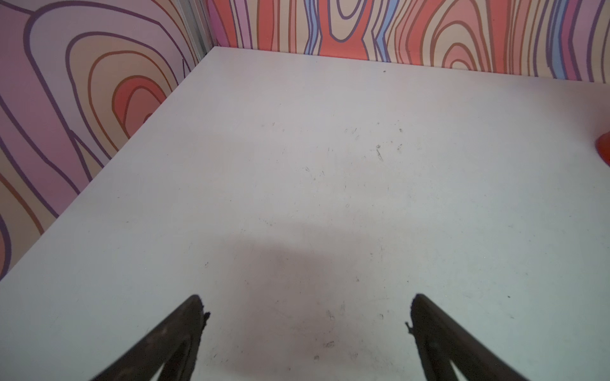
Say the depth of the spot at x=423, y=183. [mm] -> 228 millimetres.
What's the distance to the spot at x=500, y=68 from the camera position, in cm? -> It's 37.6 centimetres away.
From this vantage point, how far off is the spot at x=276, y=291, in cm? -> The spot at x=276, y=291 sits about 17.1 centimetres away.
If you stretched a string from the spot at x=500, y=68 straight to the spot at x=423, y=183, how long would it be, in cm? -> About 32.7 centimetres.
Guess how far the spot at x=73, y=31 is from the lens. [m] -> It's 0.239 metres away.
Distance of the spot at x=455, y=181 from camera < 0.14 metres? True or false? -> false
